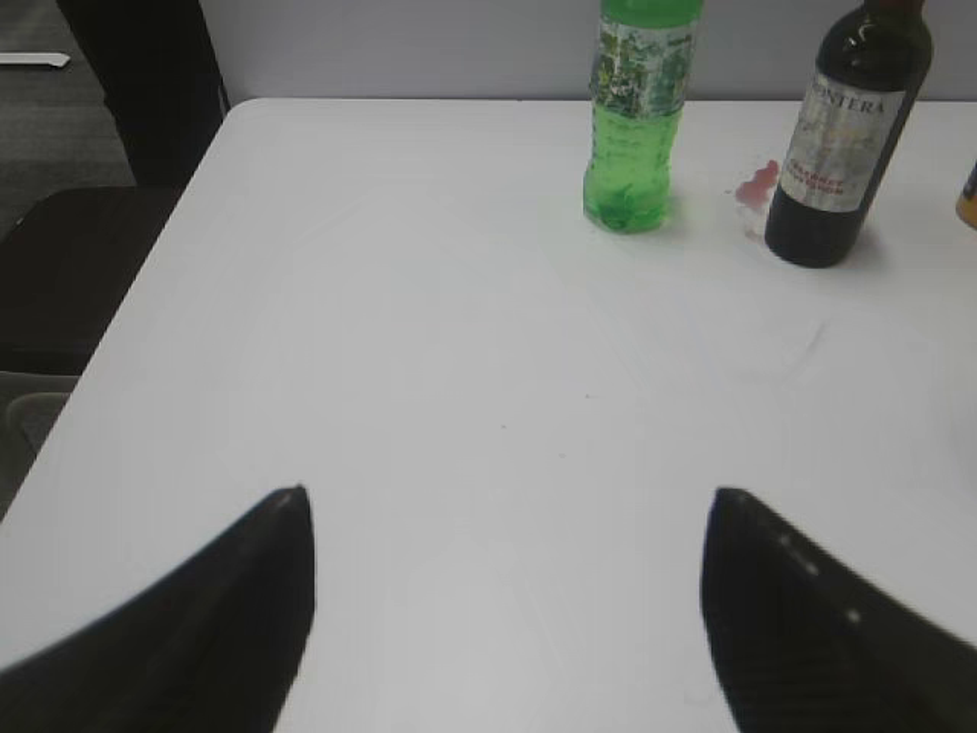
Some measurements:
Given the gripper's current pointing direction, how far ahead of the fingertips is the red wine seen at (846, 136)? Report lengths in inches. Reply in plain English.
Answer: In the pointing direction, the distance still to close between the jaws and the red wine seen at (846, 136) is 13.3 inches.
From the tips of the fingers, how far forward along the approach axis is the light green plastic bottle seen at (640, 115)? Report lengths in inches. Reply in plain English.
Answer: Along the tool axis, the light green plastic bottle seen at (640, 115) sits beyond the tool tip by 14.7 inches.
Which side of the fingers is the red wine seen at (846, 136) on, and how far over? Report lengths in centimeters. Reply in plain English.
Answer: The arm's lateral step to align the jaws with the red wine seen at (846, 136) is 19.5 centimeters right.
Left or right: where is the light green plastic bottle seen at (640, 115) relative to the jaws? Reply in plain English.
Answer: With respect to the fingers, the light green plastic bottle seen at (640, 115) is located on the right.
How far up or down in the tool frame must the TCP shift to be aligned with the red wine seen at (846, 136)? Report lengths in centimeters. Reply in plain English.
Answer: For the arm to point straight at the red wine seen at (846, 136), its up/down shift in the gripper frame is 3.3 centimeters up.
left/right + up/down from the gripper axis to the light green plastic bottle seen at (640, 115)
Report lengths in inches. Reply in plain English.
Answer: Aligning the claw with the light green plastic bottle seen at (640, 115) in the gripper's own frame takes 3.3 inches right and 1.7 inches up.
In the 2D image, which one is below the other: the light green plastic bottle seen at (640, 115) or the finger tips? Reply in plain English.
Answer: The finger tips appear below the light green plastic bottle seen at (640, 115) in the 2D image.
